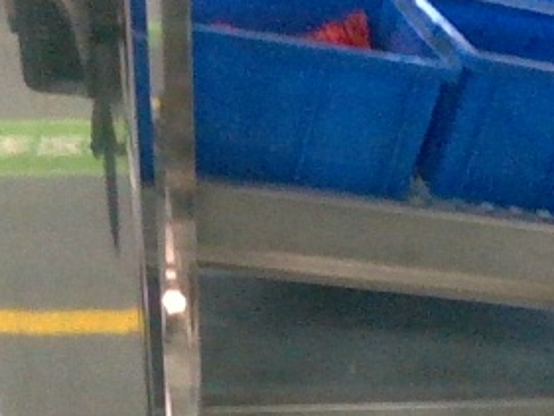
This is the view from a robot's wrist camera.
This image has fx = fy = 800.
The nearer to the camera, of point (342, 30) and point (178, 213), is point (178, 213).
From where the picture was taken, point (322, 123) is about 0.866 metres away.
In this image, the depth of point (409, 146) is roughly 0.891 metres.
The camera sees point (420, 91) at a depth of 0.856 metres.
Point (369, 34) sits 1.120 metres from the camera.
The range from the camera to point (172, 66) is 0.654 metres.
